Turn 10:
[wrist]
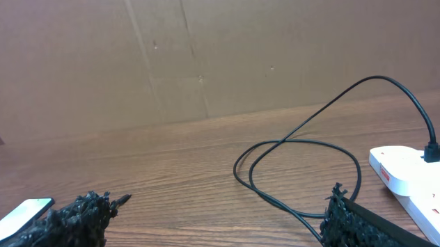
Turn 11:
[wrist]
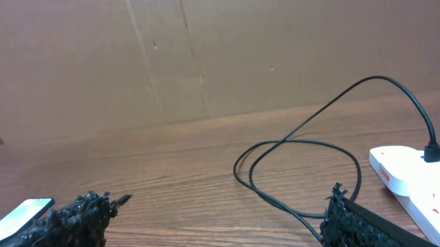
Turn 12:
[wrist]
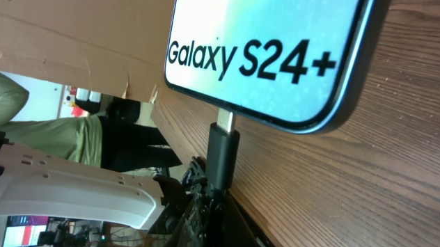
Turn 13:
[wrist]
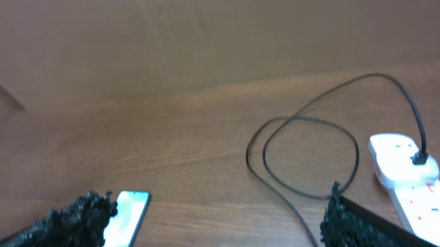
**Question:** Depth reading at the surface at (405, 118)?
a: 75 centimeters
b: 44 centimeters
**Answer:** b

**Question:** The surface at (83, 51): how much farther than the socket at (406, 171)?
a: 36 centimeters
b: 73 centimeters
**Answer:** a

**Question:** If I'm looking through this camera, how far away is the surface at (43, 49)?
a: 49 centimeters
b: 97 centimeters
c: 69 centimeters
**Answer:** c

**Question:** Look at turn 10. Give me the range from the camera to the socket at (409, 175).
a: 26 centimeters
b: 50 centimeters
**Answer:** a

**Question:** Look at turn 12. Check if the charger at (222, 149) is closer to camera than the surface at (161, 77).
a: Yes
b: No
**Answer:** a

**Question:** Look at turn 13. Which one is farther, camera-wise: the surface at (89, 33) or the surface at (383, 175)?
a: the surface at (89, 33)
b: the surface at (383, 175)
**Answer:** a

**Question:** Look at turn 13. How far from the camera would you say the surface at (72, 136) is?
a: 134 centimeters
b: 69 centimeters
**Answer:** b

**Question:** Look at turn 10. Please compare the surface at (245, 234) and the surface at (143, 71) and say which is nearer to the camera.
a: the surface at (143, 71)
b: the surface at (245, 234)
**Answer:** b

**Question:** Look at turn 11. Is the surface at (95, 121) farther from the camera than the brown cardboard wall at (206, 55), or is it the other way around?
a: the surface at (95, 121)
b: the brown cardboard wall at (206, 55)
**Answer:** a

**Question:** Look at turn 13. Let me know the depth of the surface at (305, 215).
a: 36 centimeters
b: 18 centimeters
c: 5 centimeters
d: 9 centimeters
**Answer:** a

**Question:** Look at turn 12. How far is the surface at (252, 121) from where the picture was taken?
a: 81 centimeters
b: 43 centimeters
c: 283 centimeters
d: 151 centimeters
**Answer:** b

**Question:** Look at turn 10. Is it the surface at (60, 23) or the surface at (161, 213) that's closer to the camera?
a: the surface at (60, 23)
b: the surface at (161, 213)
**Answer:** b

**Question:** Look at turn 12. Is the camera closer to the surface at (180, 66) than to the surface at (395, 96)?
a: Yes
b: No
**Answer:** a

